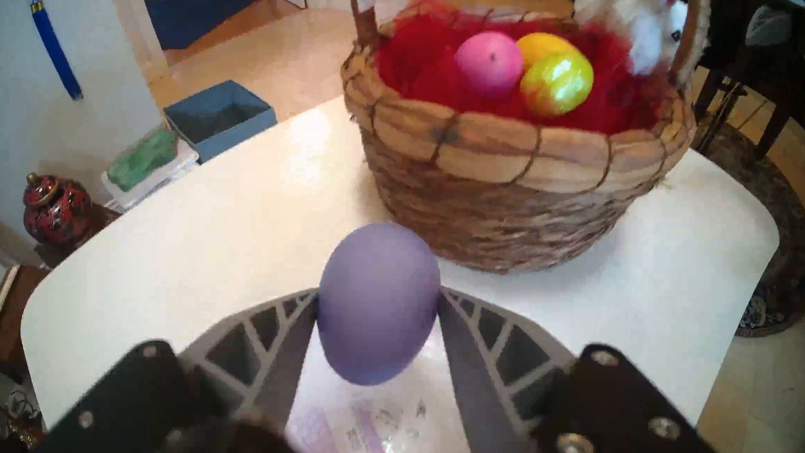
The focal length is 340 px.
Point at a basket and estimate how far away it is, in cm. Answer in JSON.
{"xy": [502, 194], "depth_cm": 17.3}
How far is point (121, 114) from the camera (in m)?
1.109
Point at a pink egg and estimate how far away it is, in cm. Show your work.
Position in the image: (489, 56)
Edges: (476, 35), (509, 93)
Size in pixels = sqrt((509 - 476)^2 + (93 - 35)^2) = 67 px
Actual size ≈ 3.9 cm
Distance from the camera = focal length * actual size / size in pixels = 340 * 3.9 / 67 = 19.8 cm
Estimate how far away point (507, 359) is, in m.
0.083
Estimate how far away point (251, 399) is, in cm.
6.7
